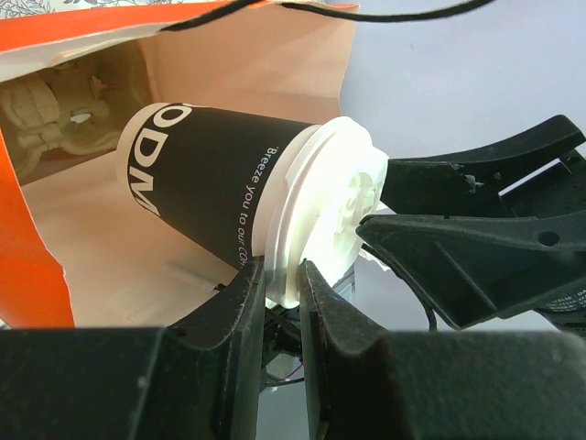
The longest measurement of the dark paper cup @ column 247, row 183 is around 12.9 cm.
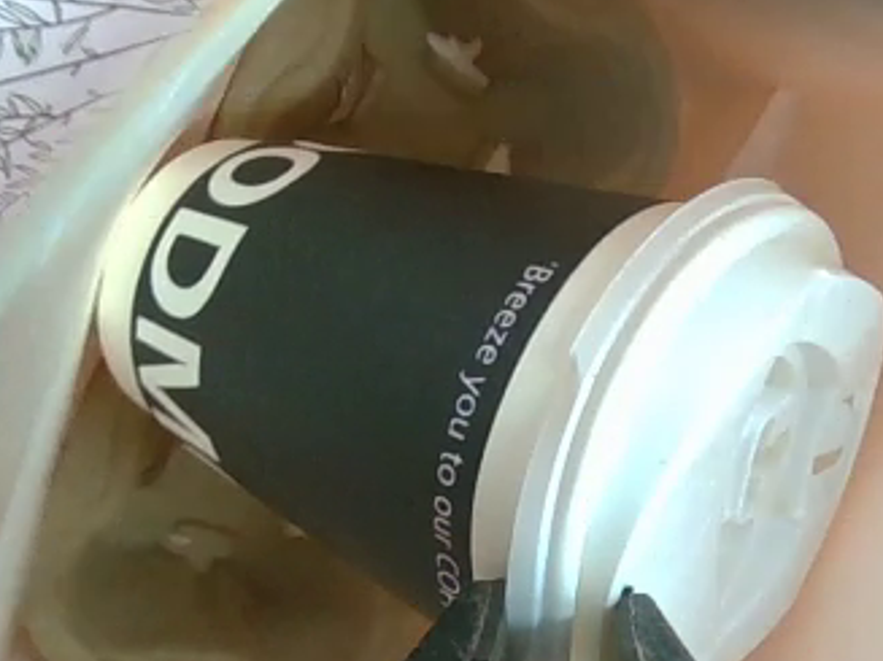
The longest measurement of the takeout coffee @ column 576, row 395 is around 12.5 cm.
